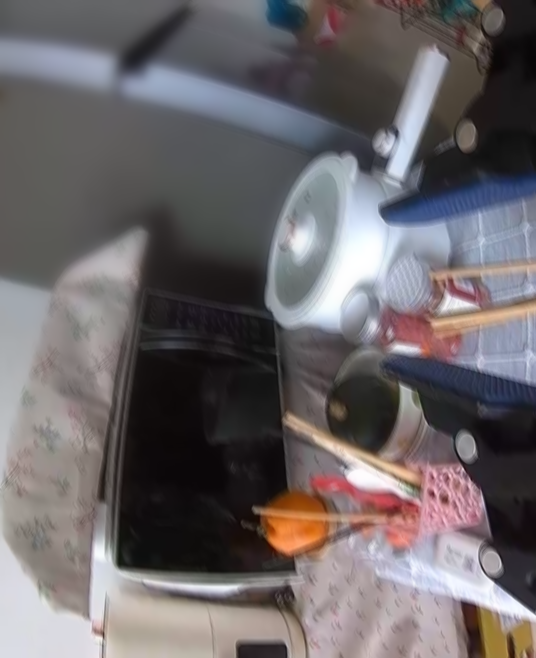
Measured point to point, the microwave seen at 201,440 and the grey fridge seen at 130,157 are 49 centimeters apart.
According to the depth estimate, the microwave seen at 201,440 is 55 centimeters from the camera.
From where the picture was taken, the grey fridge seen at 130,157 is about 63 centimeters away.
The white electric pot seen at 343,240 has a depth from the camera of 41 centimeters.
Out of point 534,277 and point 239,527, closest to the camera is point 534,277.
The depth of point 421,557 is 41 centimeters.
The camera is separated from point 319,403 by 69 centimeters.
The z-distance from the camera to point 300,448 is 62 centimeters.
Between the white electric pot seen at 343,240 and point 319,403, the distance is 36 centimeters.
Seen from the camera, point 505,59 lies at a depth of 6 centimeters.
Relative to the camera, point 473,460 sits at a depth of 7 centimeters.
